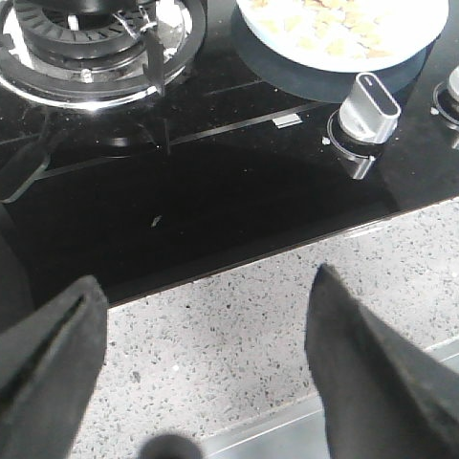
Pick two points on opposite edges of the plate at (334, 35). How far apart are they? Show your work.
True size ≈ 14.8 cm
Edge pixels: (257, 36), (436, 36)
Size in pixels = 436 - 257 = 179 px
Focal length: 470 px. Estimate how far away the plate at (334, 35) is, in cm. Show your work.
Depth = focal length × true size / size in pixels = 470 × 14.8 / 179 = 38.9 cm
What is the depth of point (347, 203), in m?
0.325
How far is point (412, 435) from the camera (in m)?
0.072
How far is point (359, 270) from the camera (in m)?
0.303
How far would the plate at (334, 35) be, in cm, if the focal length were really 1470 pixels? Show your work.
Depth = focal length × true size / size in pixels = 1470 × 14.8 / 179 = 121.5 cm
